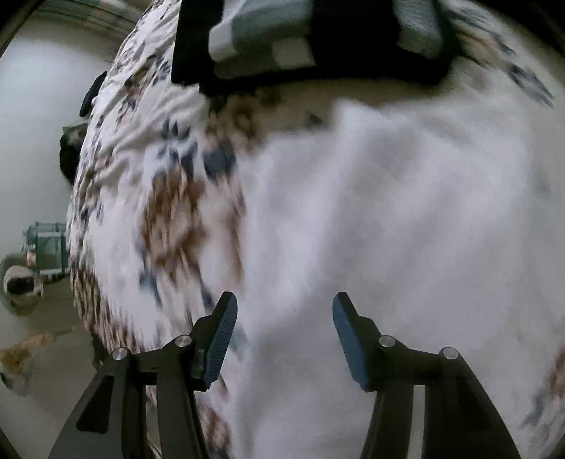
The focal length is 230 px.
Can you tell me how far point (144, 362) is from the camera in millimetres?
64

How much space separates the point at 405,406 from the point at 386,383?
0.46 inches

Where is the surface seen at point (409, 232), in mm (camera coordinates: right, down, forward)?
(86, 1, 136)

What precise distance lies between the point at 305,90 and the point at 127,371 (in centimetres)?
24.2

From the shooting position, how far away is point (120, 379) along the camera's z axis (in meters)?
0.049

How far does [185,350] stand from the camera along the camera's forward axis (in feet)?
0.229

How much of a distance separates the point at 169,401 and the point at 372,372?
6.5 centimetres

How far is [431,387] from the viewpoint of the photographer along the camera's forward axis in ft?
0.167

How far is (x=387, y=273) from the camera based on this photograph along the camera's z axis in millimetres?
138

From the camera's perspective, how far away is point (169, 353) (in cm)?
6.7

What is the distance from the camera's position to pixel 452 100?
0.424 feet

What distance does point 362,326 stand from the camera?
86 mm

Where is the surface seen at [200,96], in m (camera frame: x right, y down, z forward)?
(-0.107, -0.177, 0.245)

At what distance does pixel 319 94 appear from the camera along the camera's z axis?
18.3cm

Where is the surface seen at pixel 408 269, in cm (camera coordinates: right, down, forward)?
(8.4, 2.6, 13.3)

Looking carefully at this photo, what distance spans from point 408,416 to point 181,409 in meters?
0.063

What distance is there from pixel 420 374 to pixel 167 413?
0.082 meters
